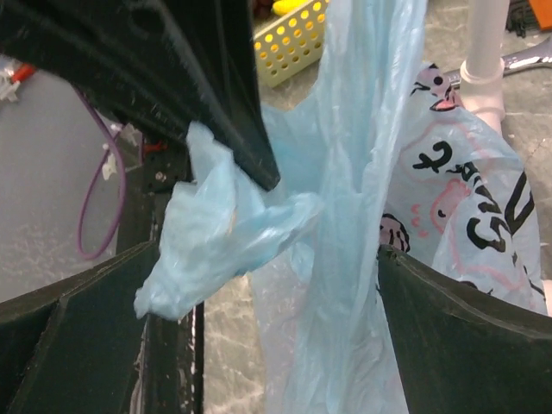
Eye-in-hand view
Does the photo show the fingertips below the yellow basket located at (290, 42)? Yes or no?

Yes.

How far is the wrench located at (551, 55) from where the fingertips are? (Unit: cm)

That's about 35.2 cm.

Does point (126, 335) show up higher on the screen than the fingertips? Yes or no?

No.

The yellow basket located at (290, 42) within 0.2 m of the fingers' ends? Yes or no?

no

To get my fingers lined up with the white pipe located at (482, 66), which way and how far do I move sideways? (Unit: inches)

6.7 in right.

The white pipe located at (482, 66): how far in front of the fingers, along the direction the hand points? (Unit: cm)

Around 19.9 cm forward.

